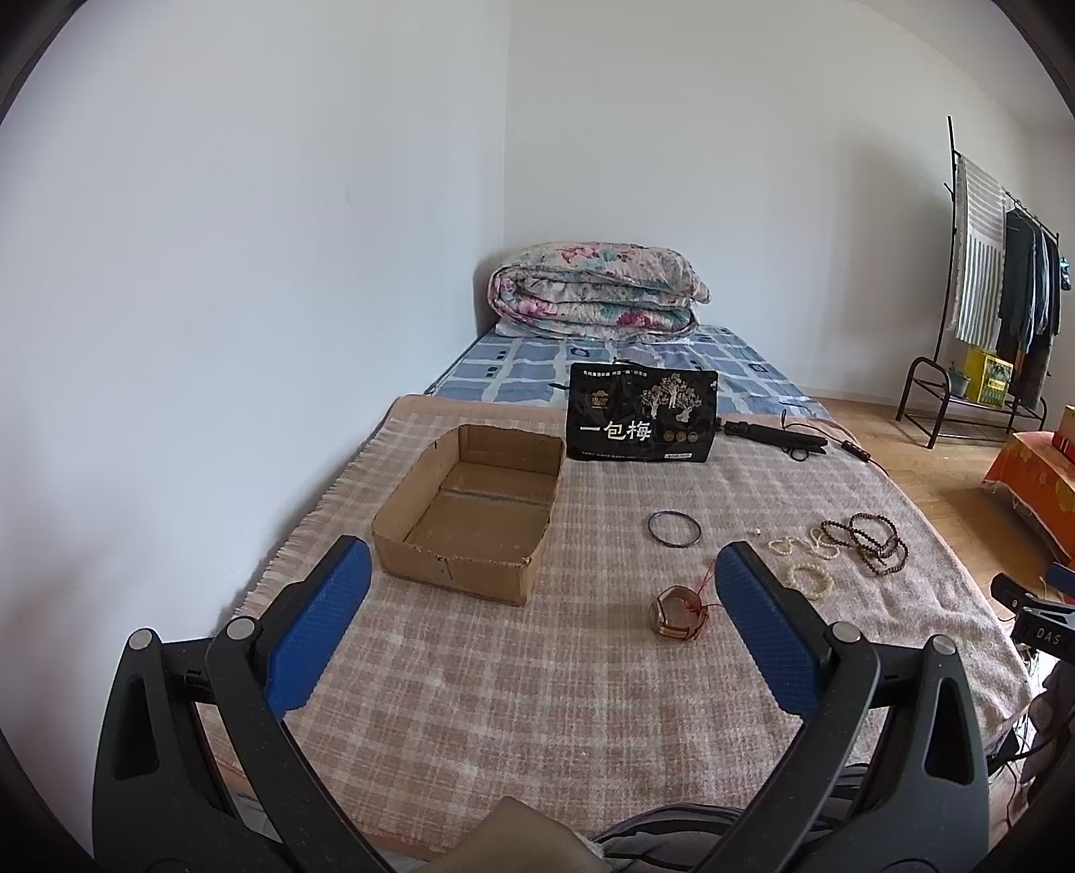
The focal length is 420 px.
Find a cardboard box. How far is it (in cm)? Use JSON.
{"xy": [464, 522], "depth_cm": 49.3}
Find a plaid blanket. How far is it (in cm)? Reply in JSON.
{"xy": [449, 701], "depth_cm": 28.3}
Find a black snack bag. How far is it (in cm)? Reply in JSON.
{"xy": [625, 410], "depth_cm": 62.1}
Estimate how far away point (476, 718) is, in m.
0.270
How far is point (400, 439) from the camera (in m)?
0.682
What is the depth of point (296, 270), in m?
0.441
